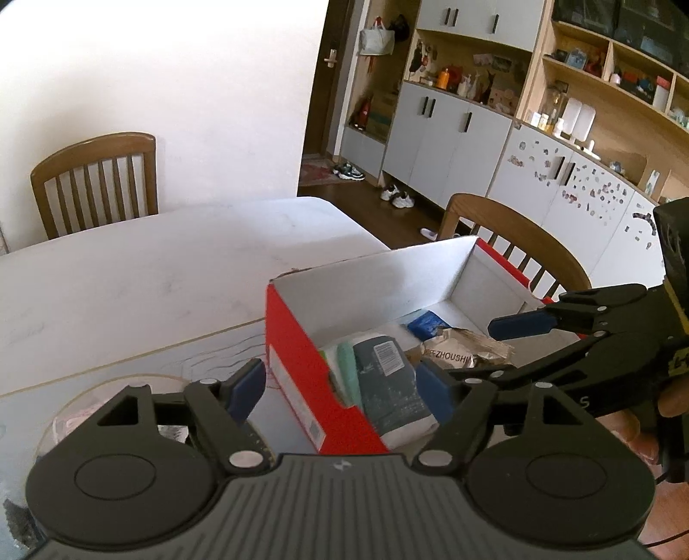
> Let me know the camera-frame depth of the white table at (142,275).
It's roughly 0.377 meters from the lens.
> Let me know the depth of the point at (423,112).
It's roughly 2.066 meters from the lens.
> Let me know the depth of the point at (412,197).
It's roughly 2.523 meters from the lens.
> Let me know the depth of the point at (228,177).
It's roughly 1.159 meters from the lens.
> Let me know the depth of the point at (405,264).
It's roughly 0.339 meters from the lens.
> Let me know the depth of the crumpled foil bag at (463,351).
It's roughly 0.281 meters from the lens.
